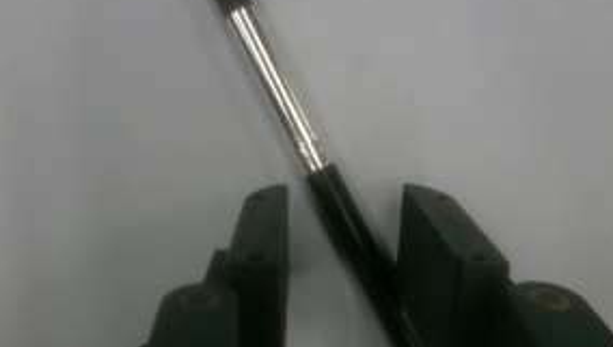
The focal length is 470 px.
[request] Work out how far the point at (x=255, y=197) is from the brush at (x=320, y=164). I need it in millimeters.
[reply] ~20 mm
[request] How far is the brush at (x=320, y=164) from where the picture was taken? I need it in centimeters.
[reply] The depth is 10.8 cm.
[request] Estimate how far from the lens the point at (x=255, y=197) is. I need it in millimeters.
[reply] I'd say 95 mm.
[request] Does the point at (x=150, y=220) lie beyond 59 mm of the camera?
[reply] yes
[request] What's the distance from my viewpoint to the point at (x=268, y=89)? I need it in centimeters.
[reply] I'd say 10.9 cm.
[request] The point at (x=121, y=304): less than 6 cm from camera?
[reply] no
